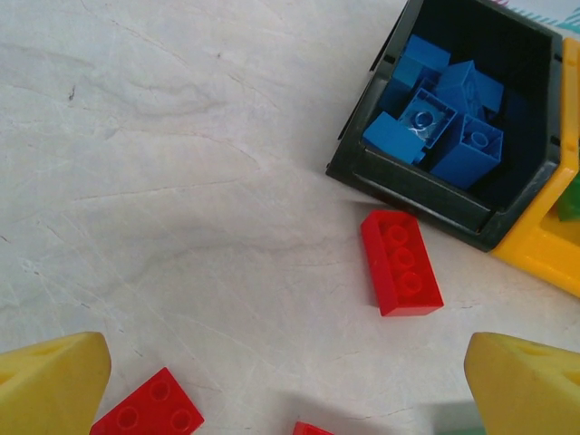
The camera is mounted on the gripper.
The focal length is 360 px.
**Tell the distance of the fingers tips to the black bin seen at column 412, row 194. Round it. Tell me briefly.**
Looks like 0.16 m.

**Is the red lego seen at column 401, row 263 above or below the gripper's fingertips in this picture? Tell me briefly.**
In the picture, the red lego seen at column 401, row 263 is above the gripper's fingertips.

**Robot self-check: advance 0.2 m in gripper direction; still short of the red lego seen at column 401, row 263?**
No.

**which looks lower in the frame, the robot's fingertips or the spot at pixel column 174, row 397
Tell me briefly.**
The spot at pixel column 174, row 397 is lower in the frame.

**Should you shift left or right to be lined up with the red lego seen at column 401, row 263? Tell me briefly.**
I'm going with right.

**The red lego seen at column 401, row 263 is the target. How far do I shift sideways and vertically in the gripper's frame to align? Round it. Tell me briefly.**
Shift 0.07 m to the right and 0.05 m down.

